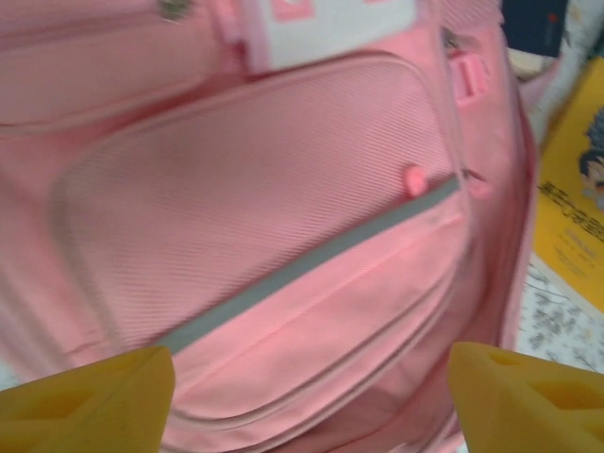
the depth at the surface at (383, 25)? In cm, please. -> 21.5 cm.
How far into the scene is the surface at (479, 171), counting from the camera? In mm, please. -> Depth: 271 mm.
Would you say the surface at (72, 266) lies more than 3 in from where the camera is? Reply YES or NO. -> YES.
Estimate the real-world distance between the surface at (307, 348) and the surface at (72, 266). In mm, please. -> The distance is about 115 mm.
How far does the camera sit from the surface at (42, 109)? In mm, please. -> About 141 mm from the camera.
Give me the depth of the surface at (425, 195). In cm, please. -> About 22.7 cm from the camera.
